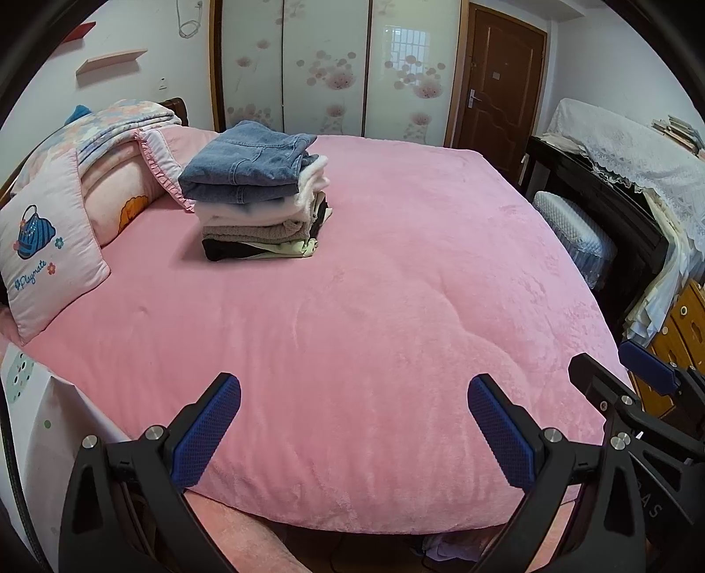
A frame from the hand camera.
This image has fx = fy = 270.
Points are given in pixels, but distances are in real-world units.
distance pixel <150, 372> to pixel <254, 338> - 24.2 cm
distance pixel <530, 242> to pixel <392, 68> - 184.1 cm
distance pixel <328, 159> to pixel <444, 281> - 94.8 cm
